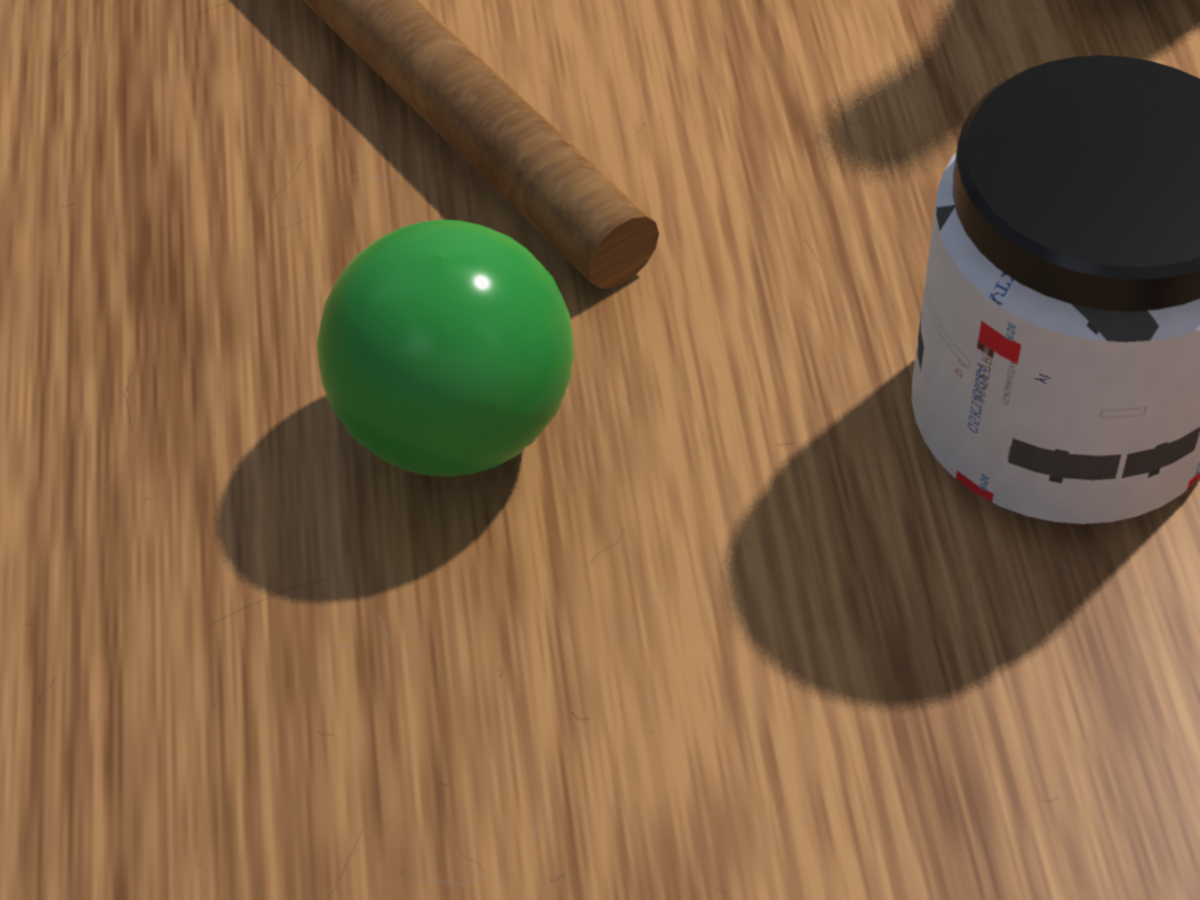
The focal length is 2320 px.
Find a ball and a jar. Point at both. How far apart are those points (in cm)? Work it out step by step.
Ball: pixel (445, 348), depth ~ 57.1 cm
Jar: pixel (1068, 293), depth ~ 54.0 cm
Offset across the image ~ 14.8 cm
Depth offset = 57.1 - 54.0 = 3.1 cm
Distance = sqrt(offset across the image**2 + depth offset**2) = sqrt(14.8**2 + 3.1**2) = 15.1 cm
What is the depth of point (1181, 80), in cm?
57.0
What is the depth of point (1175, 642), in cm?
58.3
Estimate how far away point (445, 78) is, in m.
0.683
